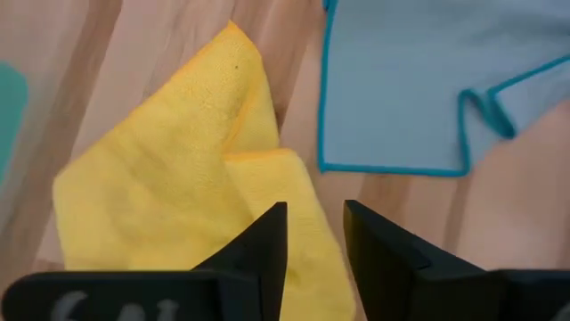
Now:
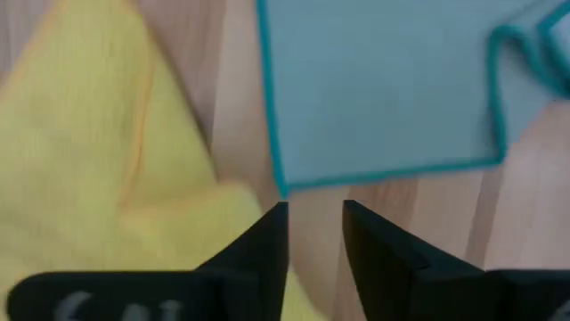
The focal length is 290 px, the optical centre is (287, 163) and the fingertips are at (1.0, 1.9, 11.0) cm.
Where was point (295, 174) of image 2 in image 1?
[330, 158]
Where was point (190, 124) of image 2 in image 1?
[272, 113]
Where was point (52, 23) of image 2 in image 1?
[209, 49]
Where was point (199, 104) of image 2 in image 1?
[278, 105]
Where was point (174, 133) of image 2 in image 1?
[263, 116]
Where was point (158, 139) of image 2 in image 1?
[253, 117]
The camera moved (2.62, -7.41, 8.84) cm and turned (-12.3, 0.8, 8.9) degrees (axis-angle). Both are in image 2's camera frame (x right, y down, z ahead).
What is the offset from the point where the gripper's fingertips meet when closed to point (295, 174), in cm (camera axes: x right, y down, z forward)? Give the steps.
Same point in image 1: (330, 158)
Lens distortion: small
With the camera's turn undone = (330, 158) rotated by (12.3, -0.8, -8.9) degrees = (321, 88)
Shift in y = 88 − 174 = -86 px
Pixels from centre = 88 − 163 = -75 px
Depth = (focal length × move down − pixels from centre × move ahead) / shift = (290 × (-7.41) − (-75) × 8.84) / (-86) = (-2148.9 − (-663)) / (-86) = -1485.9 / (-86) = 17.3 cm
Right of the camera = (x − centre x) × depth / focal length = (295 − 287) × 17.3 / 290 = 0.5 cm
Down from the camera = (y − centre y) × depth / focal length = (174 − 163) × 17.3 / 290 = 0.7 cm
Offset = (right, down, depth) − fingertips = (0.5, 0.7, 17.3) − (1.0, 1.9, 11.0) = (-0.5, -1.2, 6.3) cm
Between the fingers? no
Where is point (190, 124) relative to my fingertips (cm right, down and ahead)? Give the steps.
Same point in image 1: (272, 113)
Lens distortion: small
With the camera's turn undone = (272, 113) rotated by (12.3, -0.8, -8.9) degrees = (254, 49)
Shift in y = 49 − 124 = -75 px
Pixels from centre = 49 − 163 = -114 px
Depth = (focal length × move down − pixels from centre × move ahead) / shift = (290 × (-7.41) − (-114) × 8.84) / (-75) = (-2148.9 − (-1007.76)) / (-75) = -1141.14 / (-75) = 15.2 cm
Right of the camera = (x − centre x) × depth / focal length = (190 − 287) × 15.2 / 290 = -5.1 cm
Down from the camera = (y − centre y) × depth / focal length = (124 − 163) × 15.2 / 290 = -2.0 cm
Offset = (right, down, depth) − fingertips = (-5.1, -2.0, 15.2) − (1.0, 1.9, 11.0) = (-6.1, -3.9, 4.2) cm
Between the fingers? no
